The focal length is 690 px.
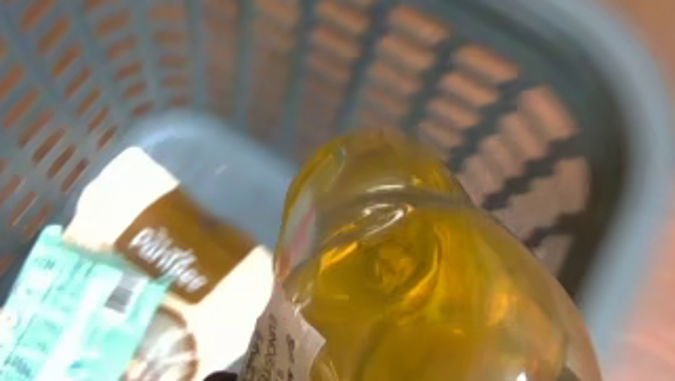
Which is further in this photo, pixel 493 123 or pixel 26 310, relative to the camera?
pixel 26 310

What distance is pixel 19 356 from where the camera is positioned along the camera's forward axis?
37.3cm

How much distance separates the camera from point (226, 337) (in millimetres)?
424

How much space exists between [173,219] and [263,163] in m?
0.074

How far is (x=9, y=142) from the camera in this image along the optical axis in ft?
1.190

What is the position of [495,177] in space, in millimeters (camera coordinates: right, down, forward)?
(80, -7, 342)

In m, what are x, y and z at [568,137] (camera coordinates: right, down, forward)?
(0.096, -0.022, 0.277)

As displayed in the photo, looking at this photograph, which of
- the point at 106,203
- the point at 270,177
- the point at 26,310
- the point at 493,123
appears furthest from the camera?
the point at 270,177

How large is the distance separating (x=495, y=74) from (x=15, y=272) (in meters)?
0.310

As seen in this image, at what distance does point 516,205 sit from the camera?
337 mm

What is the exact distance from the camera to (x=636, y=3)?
1.572 ft

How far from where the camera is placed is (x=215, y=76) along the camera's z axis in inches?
16.89

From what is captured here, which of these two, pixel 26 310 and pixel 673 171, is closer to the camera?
pixel 673 171

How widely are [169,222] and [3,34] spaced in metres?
0.165

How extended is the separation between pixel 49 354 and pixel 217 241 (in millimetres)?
120

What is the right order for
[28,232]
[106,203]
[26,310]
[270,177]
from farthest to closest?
[270,177] → [106,203] → [28,232] → [26,310]

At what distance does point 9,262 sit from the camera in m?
0.416

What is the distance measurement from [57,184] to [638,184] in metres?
0.333

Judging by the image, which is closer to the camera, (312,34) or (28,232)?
(312,34)

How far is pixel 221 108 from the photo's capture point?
46.3 cm

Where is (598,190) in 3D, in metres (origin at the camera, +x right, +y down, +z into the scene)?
(0.104, 0.000, 0.265)

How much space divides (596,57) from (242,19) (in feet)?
0.630

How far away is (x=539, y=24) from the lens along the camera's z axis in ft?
0.826
